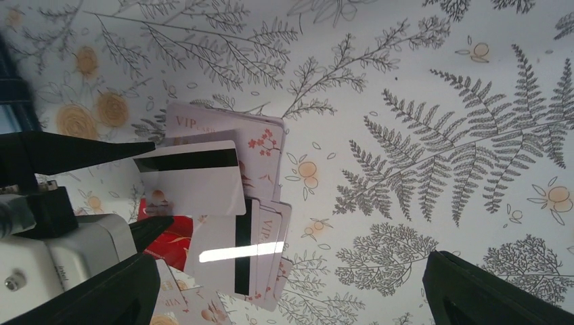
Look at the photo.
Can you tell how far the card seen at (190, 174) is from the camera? Maybe 22.1 centimeters.
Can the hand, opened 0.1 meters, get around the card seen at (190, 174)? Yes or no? yes
